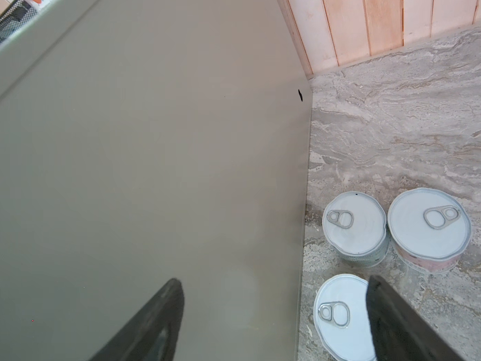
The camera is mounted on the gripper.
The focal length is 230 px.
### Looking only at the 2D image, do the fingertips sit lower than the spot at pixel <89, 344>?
No.

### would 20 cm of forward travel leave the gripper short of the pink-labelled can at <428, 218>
no

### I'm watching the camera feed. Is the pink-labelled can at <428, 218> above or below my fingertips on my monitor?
The pink-labelled can at <428, 218> appears above the fingertips in the photo.

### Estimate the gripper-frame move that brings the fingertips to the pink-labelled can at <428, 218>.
Shift 17.4 cm to the right, 7.9 cm down and 13.3 cm forward.

